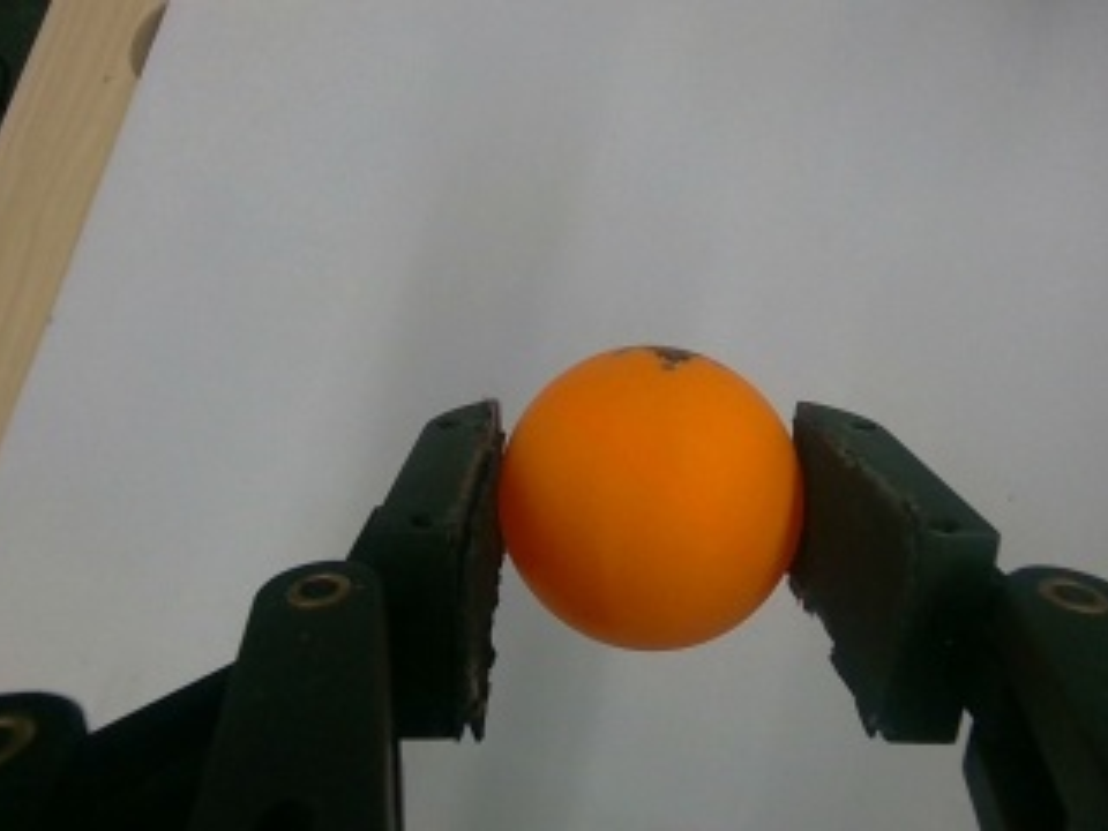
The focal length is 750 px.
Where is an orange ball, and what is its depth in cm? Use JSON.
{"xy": [649, 472], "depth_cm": 7.7}
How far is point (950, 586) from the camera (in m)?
0.068
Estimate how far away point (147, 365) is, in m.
0.310
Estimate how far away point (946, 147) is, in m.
0.259
